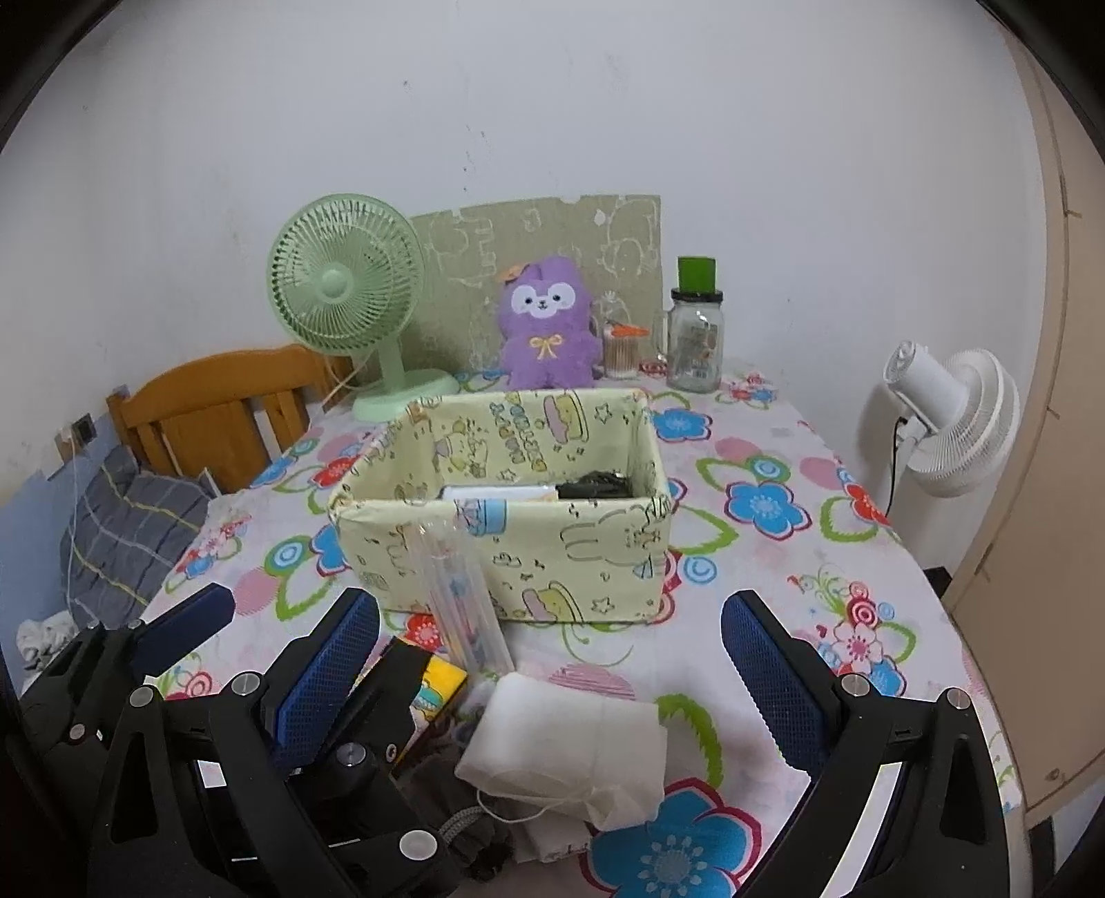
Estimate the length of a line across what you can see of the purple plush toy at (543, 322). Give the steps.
True size ≈ 12.9 cm
Opposite edges: (499, 325), (590, 320)
Apparent size = sqrt((590 - 499)^2 + (325 - 320)^2) = 91 px
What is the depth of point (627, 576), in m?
0.229
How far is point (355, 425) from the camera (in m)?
0.570
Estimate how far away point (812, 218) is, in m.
0.514
